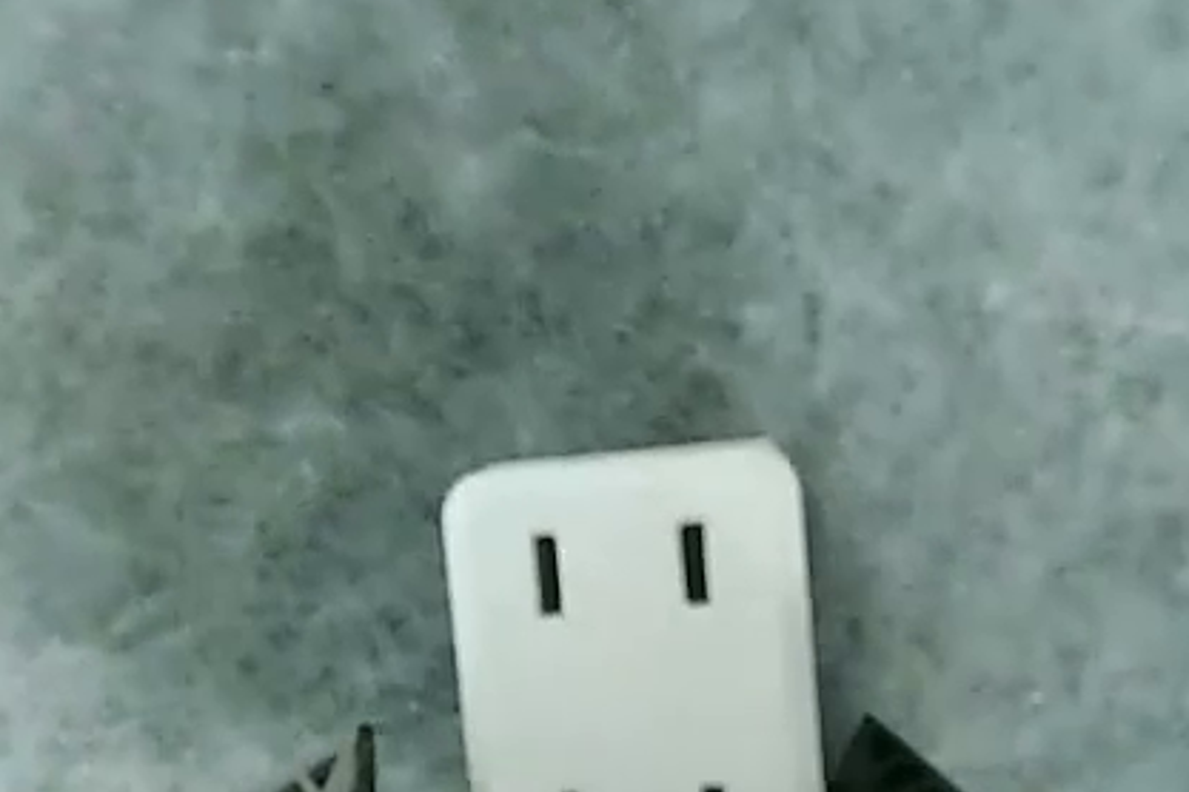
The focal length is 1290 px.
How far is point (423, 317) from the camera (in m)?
0.108
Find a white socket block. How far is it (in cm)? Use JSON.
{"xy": [625, 588], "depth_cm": 10.0}
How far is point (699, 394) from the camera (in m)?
0.108
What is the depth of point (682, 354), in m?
0.107
